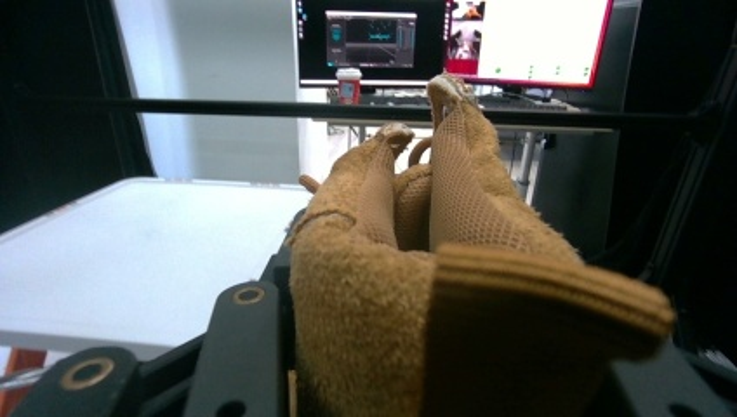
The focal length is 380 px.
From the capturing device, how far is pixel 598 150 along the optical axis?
4.543 ft

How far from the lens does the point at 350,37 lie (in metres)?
1.534

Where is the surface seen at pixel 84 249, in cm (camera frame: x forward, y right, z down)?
(29.9, -22.6, 3.3)

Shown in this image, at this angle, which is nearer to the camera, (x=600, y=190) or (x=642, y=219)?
(x=642, y=219)

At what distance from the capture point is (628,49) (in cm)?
116.7

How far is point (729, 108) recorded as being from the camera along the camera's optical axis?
88.8 cm

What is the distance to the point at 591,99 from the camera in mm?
1424

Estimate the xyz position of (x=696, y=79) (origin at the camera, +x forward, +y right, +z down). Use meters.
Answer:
(1.081, 0.946, -0.371)

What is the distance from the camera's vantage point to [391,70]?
160.1cm

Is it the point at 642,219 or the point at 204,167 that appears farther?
the point at 204,167

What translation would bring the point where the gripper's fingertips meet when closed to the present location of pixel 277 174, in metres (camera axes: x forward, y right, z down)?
(1.634, -0.426, -0.160)

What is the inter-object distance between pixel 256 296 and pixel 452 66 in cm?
168.0

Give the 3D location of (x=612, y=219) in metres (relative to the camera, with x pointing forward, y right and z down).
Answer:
(1.336, 0.872, 0.043)

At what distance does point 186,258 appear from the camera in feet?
0.934

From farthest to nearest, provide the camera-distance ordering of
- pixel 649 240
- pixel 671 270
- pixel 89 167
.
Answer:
pixel 89 167, pixel 649 240, pixel 671 270

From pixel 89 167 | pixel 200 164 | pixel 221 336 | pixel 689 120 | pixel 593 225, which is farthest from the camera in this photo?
pixel 200 164

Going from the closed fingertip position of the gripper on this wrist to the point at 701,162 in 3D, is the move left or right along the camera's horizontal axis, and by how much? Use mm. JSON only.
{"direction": "right", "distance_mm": 836}

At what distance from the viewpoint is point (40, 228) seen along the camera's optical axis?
0.331m

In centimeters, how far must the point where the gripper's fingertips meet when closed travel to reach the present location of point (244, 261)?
19.8

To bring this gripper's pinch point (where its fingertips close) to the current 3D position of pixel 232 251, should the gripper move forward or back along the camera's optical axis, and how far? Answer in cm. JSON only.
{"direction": "forward", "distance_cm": 18.2}

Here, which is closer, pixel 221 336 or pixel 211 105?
pixel 221 336

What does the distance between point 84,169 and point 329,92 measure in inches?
37.51

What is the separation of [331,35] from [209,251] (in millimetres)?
1433

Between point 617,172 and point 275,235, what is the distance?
52.48 inches

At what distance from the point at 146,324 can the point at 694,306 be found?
4.575ft

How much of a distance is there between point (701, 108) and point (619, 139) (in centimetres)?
28.8

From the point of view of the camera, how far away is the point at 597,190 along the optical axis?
1418 mm
